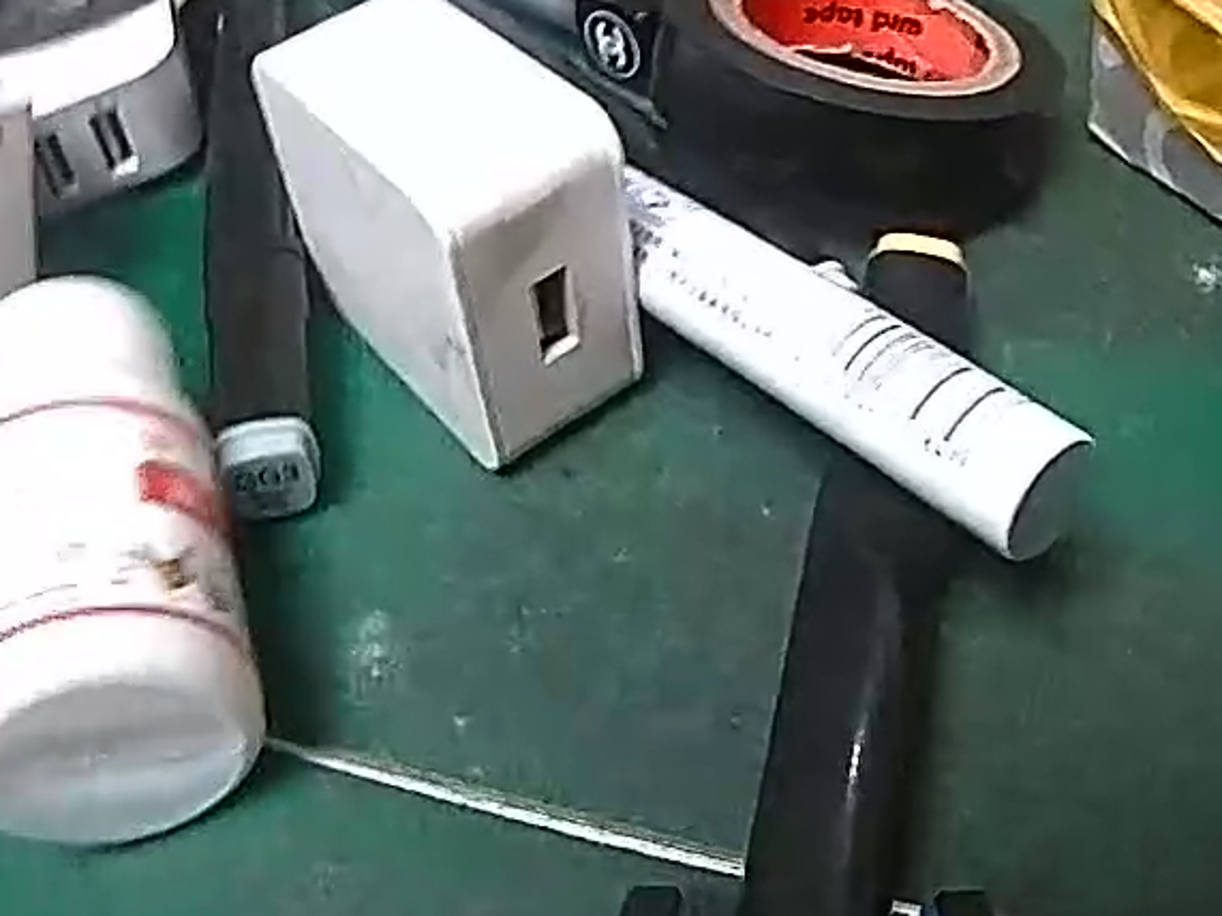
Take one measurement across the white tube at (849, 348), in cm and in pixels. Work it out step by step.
Real span ≈ 1.5 cm
Edge pixels: (802, 421), (878, 304)
Apparent span = √((878 − 802)² + (421 − 304)²) = 140 px
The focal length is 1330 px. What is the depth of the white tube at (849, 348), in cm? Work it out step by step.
Depth = focal length × real span / apparent span = 1330 × 1.5 / 140 = 14.2 cm
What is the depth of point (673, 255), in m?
0.150
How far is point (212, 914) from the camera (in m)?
0.132
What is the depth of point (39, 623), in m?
0.109
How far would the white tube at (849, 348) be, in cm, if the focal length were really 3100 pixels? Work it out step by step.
Depth = focal length × real span / apparent span = 3100 × 1.5 / 140 = 33.2 cm
